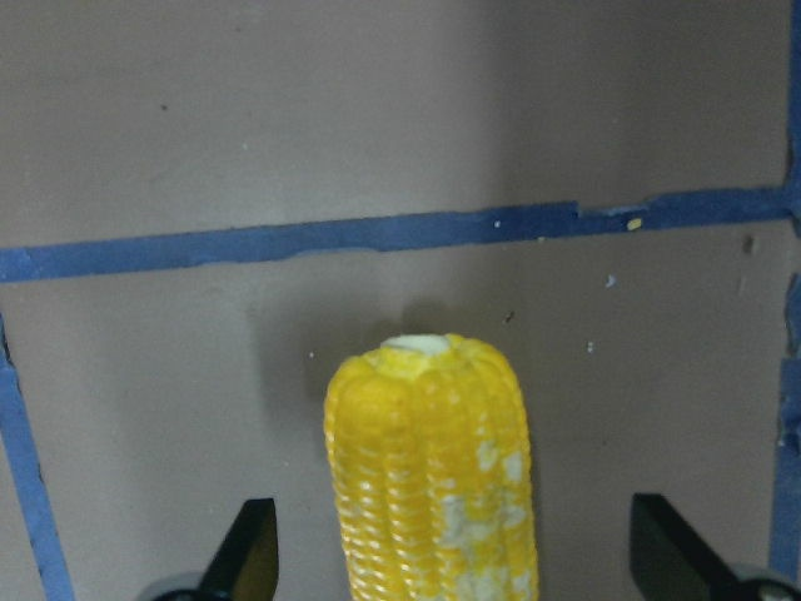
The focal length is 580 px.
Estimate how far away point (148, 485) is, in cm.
18.9
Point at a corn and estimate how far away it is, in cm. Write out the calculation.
Position in the image: (427, 431)
Opposite edges: (332, 476), (530, 464)
Apparent span = √((530 - 332)² + (476 - 464)²) = 198 px
Actual span ≈ 5.0 cm
Distance = focal length · actual span / apparent span = 580 · 5.0 / 198 = 14.6 cm
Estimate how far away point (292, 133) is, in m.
0.161
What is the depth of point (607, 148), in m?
0.161
